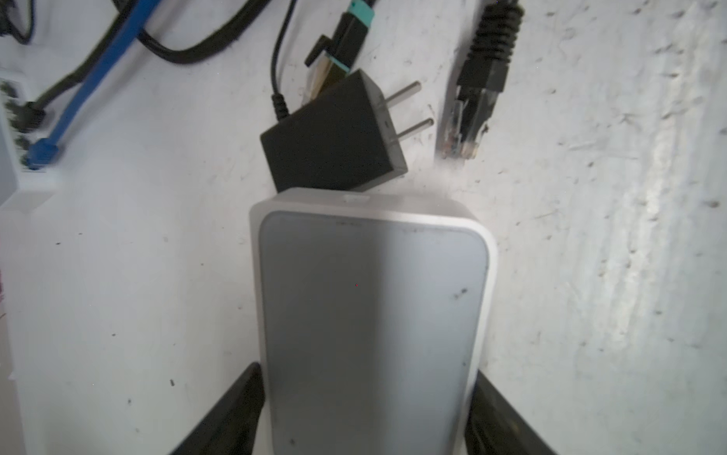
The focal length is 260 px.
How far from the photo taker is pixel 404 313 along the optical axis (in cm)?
7.4

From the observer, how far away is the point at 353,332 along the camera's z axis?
0.256ft

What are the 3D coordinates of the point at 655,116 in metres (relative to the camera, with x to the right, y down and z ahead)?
(0.089, -0.031, 0.080)

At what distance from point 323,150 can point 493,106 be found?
6.0cm

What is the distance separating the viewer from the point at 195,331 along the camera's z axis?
7.02 inches

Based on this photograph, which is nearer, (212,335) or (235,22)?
(235,22)

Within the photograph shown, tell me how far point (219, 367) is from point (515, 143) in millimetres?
205

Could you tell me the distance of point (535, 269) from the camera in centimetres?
9.8

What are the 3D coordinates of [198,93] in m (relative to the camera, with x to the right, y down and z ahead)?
(-0.096, -0.073, 0.149)

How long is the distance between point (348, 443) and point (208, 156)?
0.151 metres

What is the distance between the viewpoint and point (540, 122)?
91 mm

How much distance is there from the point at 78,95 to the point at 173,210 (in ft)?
0.311

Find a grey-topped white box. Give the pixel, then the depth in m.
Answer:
[371, 319], 0.076 m

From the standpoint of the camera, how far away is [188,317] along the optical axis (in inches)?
7.05

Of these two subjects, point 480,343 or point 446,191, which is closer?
point 480,343

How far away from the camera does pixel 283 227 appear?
0.075m

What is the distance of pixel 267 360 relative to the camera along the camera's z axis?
86 millimetres

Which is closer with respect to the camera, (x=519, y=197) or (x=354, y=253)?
(x=354, y=253)
